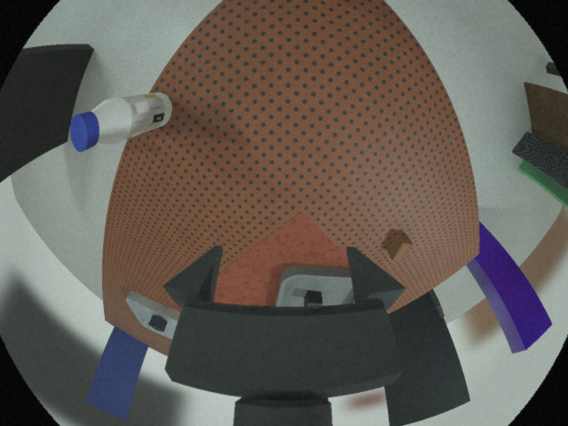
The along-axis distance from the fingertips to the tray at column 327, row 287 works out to 0.087 meters.
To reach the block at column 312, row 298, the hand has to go right.
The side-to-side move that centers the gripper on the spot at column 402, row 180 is 0.152 meters to the right.
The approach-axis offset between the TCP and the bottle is 0.024 meters.
